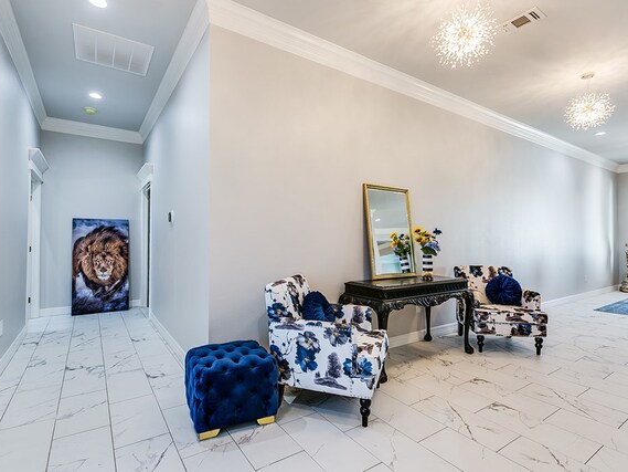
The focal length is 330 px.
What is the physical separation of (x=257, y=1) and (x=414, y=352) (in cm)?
373

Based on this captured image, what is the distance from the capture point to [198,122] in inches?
119

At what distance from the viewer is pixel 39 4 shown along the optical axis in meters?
2.70

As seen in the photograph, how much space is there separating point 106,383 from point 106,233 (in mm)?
3490

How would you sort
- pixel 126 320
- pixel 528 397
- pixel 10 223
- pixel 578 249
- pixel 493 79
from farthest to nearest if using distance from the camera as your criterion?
pixel 578 249, pixel 126 320, pixel 493 79, pixel 10 223, pixel 528 397

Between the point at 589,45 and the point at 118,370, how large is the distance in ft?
18.3

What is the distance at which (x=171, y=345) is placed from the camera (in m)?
3.69

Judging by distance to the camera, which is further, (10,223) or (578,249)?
(578,249)

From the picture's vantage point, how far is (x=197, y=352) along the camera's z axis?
7.62ft

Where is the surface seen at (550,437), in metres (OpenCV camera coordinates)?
(1.49, 1.27, 2.17)

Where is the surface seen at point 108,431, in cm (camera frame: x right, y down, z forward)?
(-132, 126, 209)

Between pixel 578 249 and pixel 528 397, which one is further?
pixel 578 249

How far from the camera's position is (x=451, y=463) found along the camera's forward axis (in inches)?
73.8

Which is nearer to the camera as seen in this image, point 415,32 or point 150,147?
point 415,32

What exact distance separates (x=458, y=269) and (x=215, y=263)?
3.10 m

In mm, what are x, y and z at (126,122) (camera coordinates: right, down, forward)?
(-3048, -1843, 5294)

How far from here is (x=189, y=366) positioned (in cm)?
221

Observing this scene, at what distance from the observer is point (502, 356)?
12.1ft

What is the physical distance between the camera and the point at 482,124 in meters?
5.04

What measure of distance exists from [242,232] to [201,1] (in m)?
1.92

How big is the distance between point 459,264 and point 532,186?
2457 millimetres

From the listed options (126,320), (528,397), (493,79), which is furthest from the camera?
(126,320)

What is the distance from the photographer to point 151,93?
4.32 m
